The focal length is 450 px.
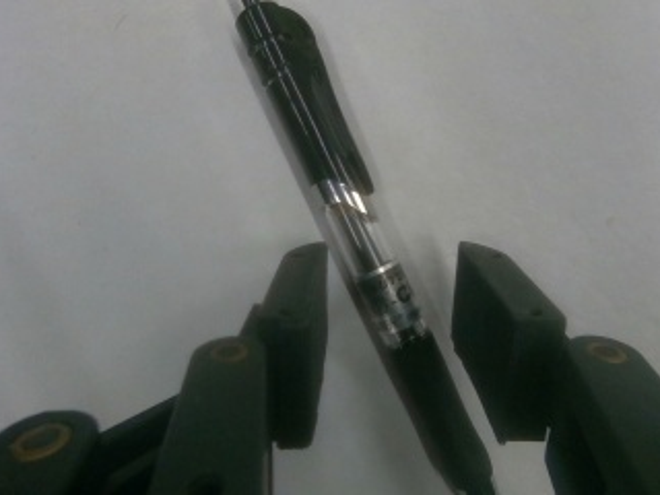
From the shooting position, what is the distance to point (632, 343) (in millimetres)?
117

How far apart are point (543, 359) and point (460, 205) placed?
0.055 meters

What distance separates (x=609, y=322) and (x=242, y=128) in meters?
0.109

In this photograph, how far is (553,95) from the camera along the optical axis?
116mm

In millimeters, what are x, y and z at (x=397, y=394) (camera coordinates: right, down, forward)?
(17, 38, 115)

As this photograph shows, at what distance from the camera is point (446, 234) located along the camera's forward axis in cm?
11.5

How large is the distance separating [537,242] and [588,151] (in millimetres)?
28

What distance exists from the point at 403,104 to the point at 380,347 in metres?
0.062

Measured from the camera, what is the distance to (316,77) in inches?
4.13

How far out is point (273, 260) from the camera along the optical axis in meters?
0.114

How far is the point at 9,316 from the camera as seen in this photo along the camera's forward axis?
0.112 metres

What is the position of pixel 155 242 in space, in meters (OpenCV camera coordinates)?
(-0.043, -0.001, 0.113)

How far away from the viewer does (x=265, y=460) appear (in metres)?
0.051

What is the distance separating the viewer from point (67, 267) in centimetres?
11.2

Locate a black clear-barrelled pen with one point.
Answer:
(349, 225)
